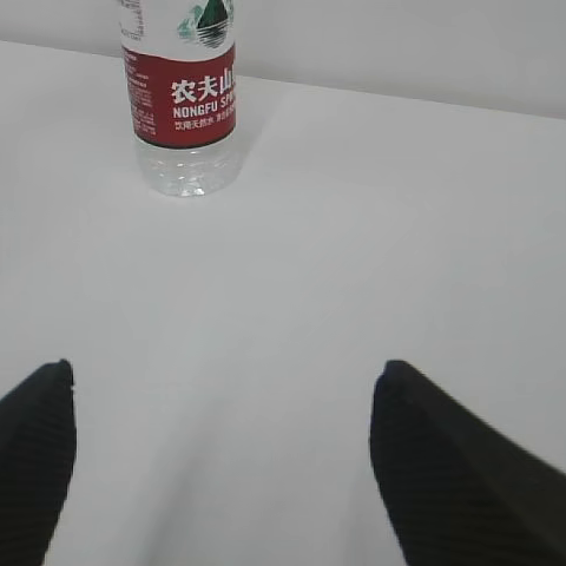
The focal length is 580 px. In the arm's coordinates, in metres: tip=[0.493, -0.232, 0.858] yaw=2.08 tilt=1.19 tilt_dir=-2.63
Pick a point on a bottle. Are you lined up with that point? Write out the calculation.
Bottle: pixel (178, 41)
Spot straight below the gripper: (222, 548)
Gap right in the picture ≈ -0.017 m
Gap up in the picture ≈ 0.218 m
Picture right, in the arm's axes = (cos(yaw), sin(yaw)) = (cos(2.08), sin(2.08)) = (-0.487, 0.873)
Picture up, in the arm's axes = (-sin(yaw), cos(yaw)) = (-0.873, -0.487)
Move = gap right × picture right + gap up × picture up = -0.017 × (-0.487, 0.873) + 0.218 × (-0.873, -0.487) = (-0.182, -0.121) m
Goal = tip + move = (0.493, -0.232) + (-0.182, -0.121) = (0.311, -0.353) m
Length of the move = √((-0.182)² + (-0.121)²) = 0.219 m
Lined up (within 0.02 m)? 0.219 ≥ 0.02, so no
